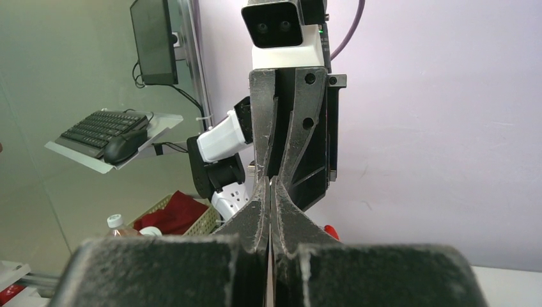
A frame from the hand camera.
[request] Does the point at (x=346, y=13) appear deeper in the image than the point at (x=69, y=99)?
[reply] No.
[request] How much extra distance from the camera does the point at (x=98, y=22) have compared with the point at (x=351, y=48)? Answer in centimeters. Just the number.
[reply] 23.0
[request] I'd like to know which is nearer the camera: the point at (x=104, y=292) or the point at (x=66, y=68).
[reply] point at (x=104, y=292)
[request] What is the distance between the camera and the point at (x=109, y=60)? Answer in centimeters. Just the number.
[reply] 88.2
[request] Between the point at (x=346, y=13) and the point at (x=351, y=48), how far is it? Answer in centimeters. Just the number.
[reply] 7.3
